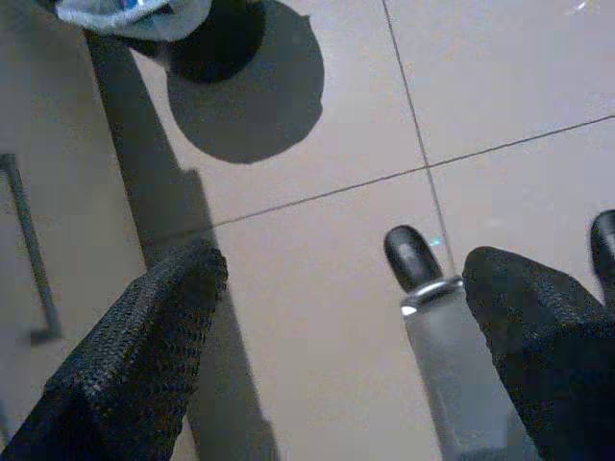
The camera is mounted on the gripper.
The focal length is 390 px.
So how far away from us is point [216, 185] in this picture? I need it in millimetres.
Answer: Roughly 699 mm from the viewpoint.
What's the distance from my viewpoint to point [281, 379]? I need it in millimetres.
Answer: About 693 mm.
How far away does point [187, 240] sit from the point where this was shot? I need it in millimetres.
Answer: Point [187, 240] sits about 721 mm away.
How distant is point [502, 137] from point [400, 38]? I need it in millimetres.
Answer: About 234 mm apart.
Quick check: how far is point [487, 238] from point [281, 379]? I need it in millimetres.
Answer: roughly 428 mm
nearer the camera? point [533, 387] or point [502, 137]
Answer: It's point [533, 387].
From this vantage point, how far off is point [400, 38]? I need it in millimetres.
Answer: 650 mm from the camera.
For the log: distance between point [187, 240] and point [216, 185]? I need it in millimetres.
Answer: Roughly 117 mm.
